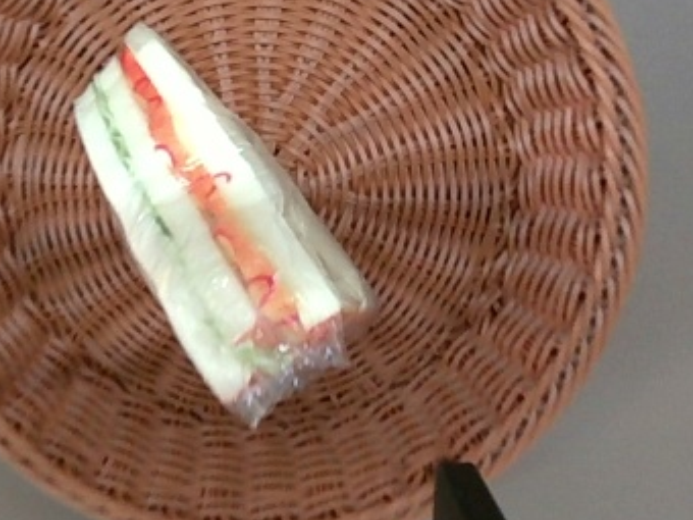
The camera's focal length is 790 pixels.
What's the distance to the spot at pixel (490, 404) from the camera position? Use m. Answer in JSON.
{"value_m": 0.336}
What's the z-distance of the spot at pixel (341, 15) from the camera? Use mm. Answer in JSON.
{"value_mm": 329}
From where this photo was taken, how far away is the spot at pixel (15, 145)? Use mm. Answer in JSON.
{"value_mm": 327}
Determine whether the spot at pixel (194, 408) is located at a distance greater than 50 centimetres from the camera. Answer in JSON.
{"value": false}
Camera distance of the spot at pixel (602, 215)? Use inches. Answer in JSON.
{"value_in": 12.1}
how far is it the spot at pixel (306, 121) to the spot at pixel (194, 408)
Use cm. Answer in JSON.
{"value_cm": 14.0}
